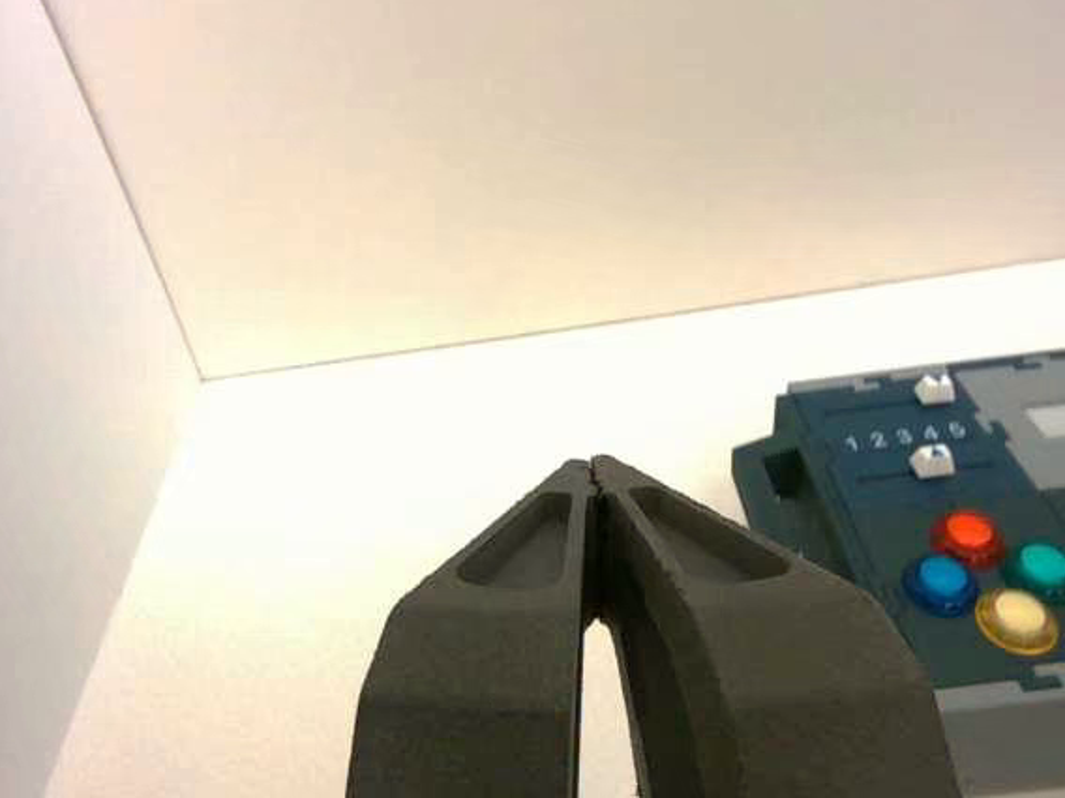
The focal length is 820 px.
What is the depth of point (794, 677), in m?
0.071
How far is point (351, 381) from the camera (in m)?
0.696
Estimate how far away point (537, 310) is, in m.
0.712
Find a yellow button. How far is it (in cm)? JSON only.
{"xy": [1017, 624], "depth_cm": 35.0}
